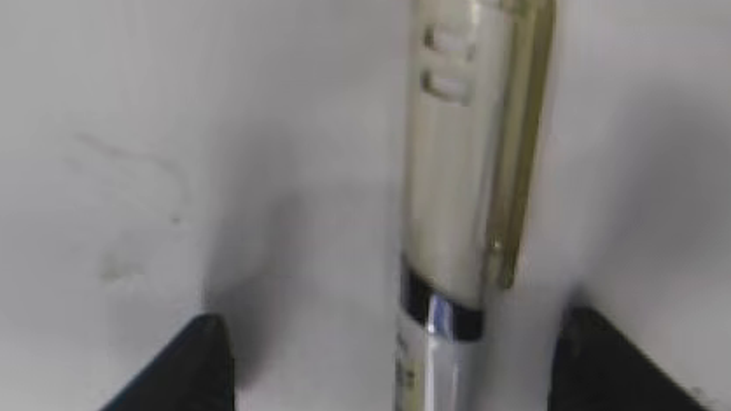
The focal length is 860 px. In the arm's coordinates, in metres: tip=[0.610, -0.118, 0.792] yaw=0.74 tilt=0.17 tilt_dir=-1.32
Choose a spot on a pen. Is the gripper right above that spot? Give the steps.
Pen: pixel (448, 298)
Going straight down, the gripper lands at: (386, 337)
Gap right in the picture ≈ 0.008 m
Gap up in the picture ≈ 0.017 m
Picture right, in the arm's axes = (cos(yaw), sin(yaw)) = (cos(0.74), sin(0.74)) = (0.738, 0.674)
Picture up, in the arm's axes = (-sin(yaw), cos(yaw)) = (-0.674, 0.738)
Move = gap right * picture right + gap up * picture up = 0.008 * (0.738, 0.674) + 0.017 * (-0.674, 0.738) = (-0.006, 0.018) m
Target = tip + move = (0.610, -0.118) + (-0.006, 0.018) = (0.604, -0.100) m
Length of the move = sqrt((-0.006)^2 + 0.018^2) = 0.019 m
Lined up (within 0.02 m)? 0.019 < 0.02, so yes
